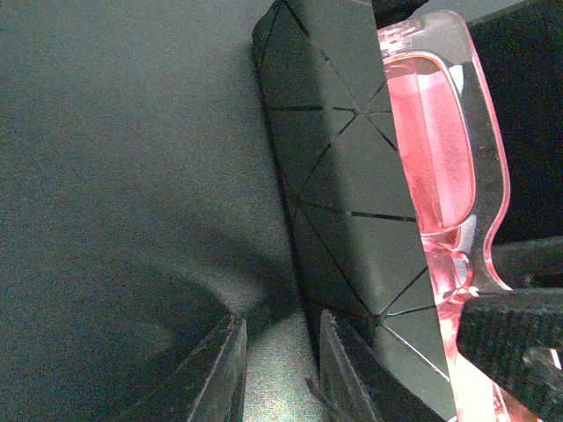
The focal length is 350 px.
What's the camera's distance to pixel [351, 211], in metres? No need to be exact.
0.08 metres
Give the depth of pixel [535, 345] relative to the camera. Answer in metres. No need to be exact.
0.07 metres
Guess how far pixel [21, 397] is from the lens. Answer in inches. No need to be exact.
3 inches
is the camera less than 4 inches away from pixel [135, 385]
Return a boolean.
true
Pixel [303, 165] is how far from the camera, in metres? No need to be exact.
0.09 metres
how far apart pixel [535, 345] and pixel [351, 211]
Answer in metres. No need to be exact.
0.05 metres
